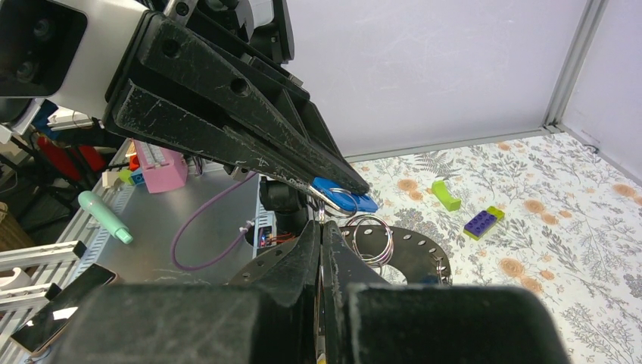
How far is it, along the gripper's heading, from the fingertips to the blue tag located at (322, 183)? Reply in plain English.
2.3 cm or so.
